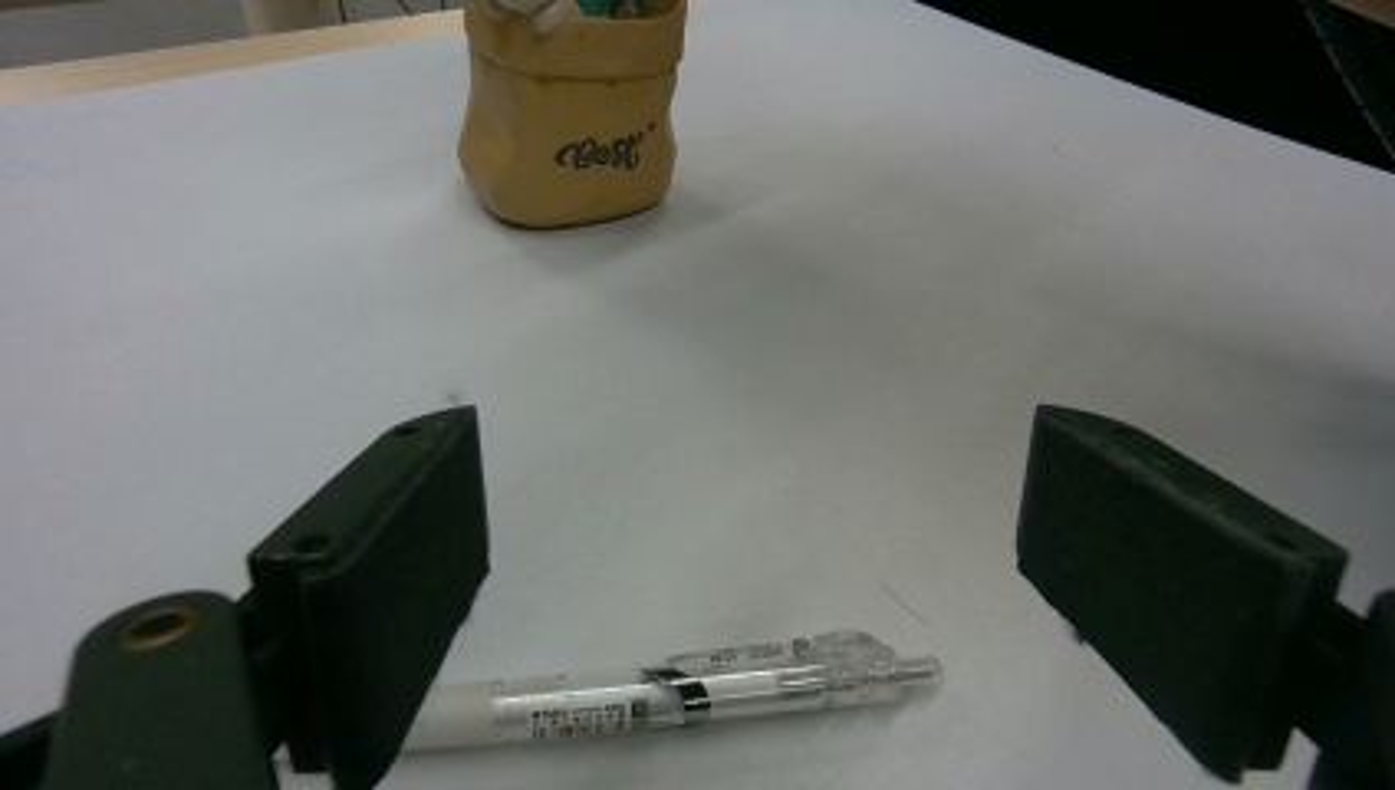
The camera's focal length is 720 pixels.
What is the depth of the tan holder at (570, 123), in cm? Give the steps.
Real size ≈ 7.4 cm
Edge pixels: (465, 115), (669, 115)
Apparent size = 669 - 465 = 204 px
Distance from the camera = focal length × real size / apparent size = 720 × 7.4 / 204 = 26.1 cm
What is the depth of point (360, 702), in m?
0.067
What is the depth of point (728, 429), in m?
0.213
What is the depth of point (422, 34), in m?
0.456
